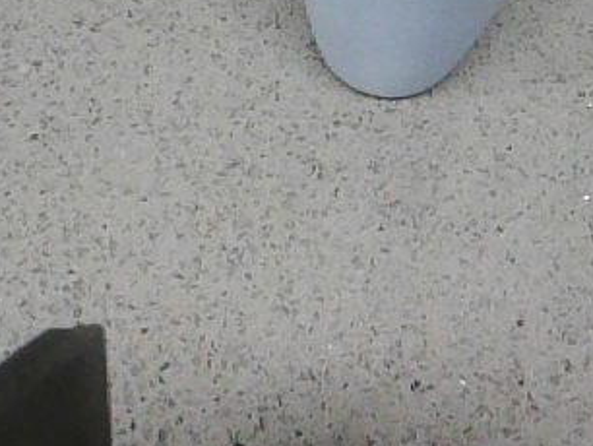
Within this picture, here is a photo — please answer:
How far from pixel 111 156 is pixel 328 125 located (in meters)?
0.075

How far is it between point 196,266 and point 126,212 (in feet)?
0.100

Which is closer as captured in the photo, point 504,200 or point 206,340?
point 206,340

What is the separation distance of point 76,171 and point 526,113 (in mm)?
160

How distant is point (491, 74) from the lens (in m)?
0.350

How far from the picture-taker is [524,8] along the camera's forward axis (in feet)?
1.191

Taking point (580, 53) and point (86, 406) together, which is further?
point (580, 53)

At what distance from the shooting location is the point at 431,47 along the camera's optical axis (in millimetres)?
302

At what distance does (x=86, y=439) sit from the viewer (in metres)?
0.110

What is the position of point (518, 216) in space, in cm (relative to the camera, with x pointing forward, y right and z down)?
(32.7, 7.7, -0.2)

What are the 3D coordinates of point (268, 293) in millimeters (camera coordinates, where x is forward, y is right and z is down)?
(312, -9, 23)

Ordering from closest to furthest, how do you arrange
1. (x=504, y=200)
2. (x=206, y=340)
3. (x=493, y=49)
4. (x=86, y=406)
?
(x=86, y=406) → (x=206, y=340) → (x=504, y=200) → (x=493, y=49)

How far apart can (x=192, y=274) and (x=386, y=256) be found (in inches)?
2.51

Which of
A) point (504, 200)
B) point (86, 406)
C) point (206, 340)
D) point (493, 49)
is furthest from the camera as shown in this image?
point (493, 49)

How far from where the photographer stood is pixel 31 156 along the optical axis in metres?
0.328

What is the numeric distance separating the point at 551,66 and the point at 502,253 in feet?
0.264

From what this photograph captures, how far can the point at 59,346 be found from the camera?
0.351ft

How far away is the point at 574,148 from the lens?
339 mm

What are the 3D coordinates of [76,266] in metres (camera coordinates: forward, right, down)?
(0.313, -0.070, 0.014)

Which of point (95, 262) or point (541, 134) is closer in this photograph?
point (95, 262)

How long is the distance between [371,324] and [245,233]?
0.052 meters

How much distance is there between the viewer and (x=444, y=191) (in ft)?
1.080

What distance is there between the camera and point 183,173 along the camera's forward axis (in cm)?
32.8
